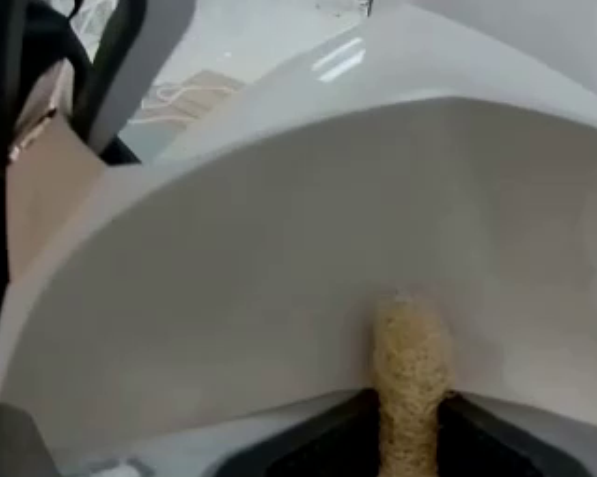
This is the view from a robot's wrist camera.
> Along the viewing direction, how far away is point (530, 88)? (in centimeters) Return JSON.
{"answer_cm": 17.6}
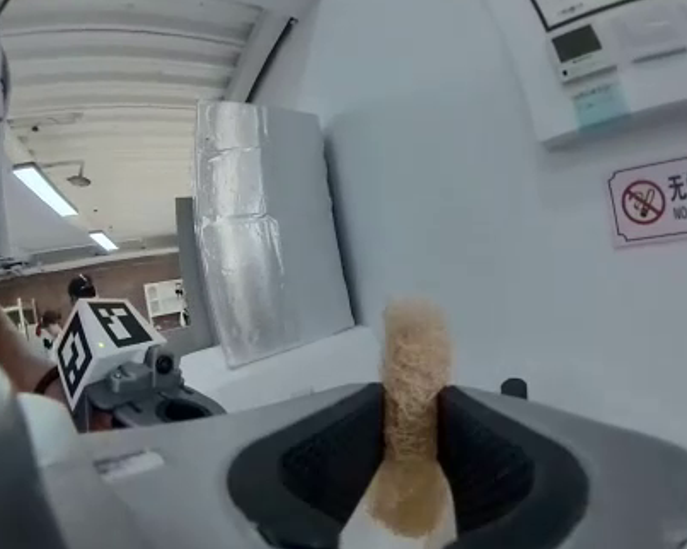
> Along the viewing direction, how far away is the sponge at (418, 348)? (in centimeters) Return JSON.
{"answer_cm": 9.8}
